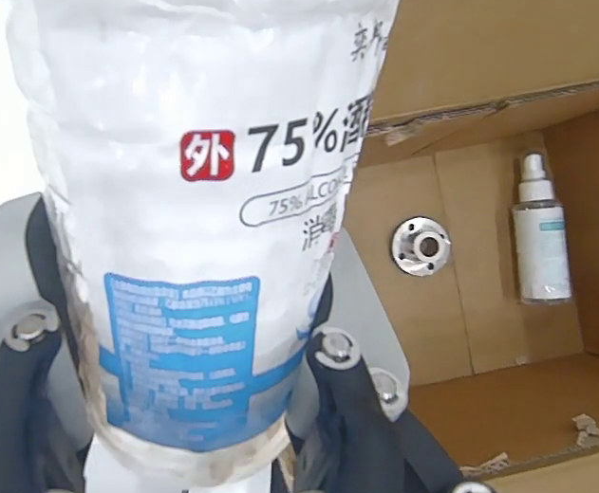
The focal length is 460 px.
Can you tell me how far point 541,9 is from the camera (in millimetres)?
284

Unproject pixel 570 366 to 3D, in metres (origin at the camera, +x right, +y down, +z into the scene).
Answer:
(0.238, 0.107, 0.460)

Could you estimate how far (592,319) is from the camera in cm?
46.3

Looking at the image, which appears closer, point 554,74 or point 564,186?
point 554,74

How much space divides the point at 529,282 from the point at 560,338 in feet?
0.257

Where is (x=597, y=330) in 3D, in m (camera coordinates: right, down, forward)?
(0.259, 0.074, 0.460)

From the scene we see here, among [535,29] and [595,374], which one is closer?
[535,29]

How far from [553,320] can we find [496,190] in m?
0.136

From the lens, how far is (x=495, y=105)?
1.028 feet

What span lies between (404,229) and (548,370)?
17.8 cm

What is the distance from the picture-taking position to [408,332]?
0.471 m

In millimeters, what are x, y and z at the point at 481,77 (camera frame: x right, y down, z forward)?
(107, -102, 297)

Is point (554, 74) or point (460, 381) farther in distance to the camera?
point (460, 381)

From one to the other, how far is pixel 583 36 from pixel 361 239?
230 millimetres

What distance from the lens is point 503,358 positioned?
49.0 centimetres

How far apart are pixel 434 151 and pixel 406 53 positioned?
18.9cm

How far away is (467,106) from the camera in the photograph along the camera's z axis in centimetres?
30.4

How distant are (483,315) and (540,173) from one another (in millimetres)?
142

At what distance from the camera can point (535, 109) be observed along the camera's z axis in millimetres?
361

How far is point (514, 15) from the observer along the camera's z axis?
11.14 inches

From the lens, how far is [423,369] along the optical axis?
47.4cm
